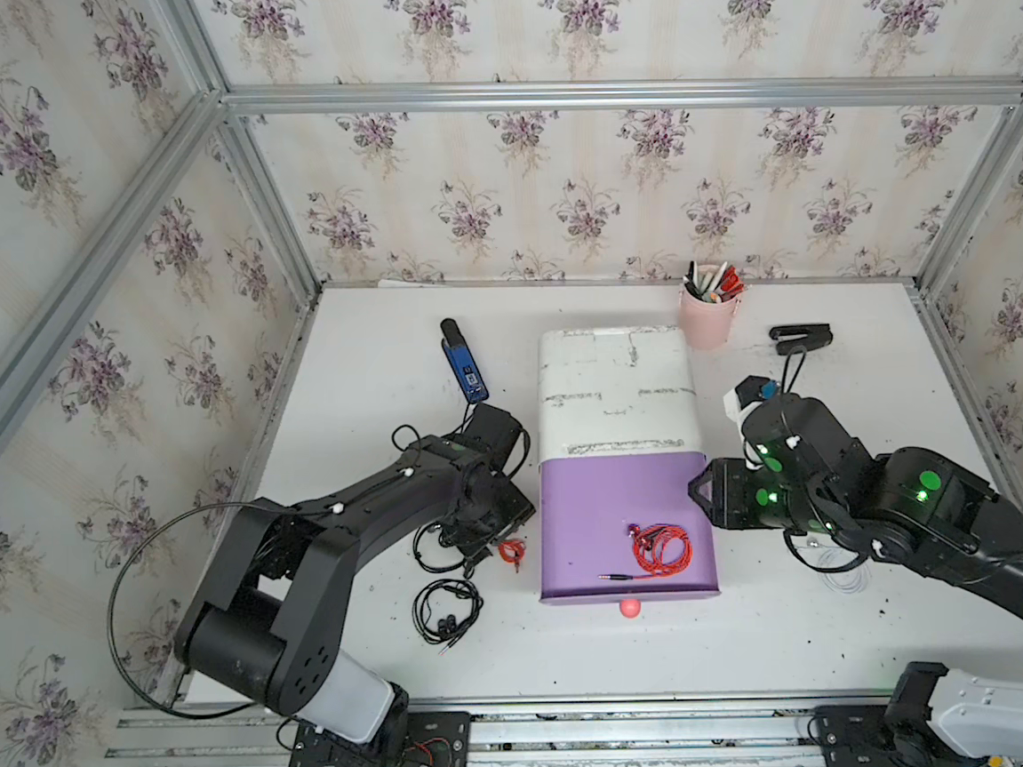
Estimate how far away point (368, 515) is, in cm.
51.7
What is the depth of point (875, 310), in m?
1.221
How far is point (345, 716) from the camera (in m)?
0.584
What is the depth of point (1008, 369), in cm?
106.7
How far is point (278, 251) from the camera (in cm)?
116.5
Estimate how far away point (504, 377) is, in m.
1.089
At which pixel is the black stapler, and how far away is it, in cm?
(811, 335), 113.0 cm
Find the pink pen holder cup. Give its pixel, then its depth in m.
(711, 297), 1.044 m
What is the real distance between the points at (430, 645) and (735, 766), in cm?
39.0
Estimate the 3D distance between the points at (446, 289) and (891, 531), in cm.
97.3
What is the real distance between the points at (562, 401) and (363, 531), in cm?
32.8
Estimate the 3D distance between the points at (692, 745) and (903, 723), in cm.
24.0
